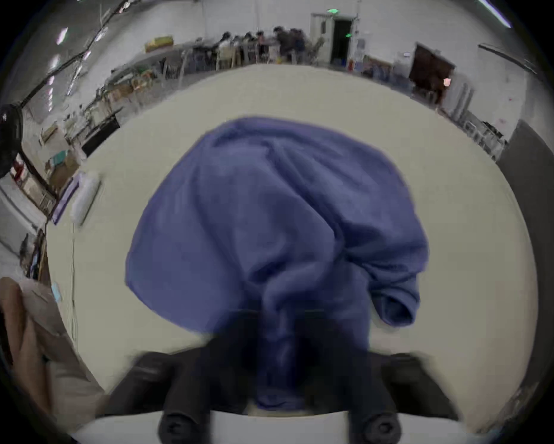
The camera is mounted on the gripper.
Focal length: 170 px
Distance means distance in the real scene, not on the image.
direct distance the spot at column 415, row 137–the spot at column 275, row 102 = 33.2cm.
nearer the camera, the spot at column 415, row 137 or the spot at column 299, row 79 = The spot at column 415, row 137.
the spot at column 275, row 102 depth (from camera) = 31.8cm.
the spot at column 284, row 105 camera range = 30.8cm.
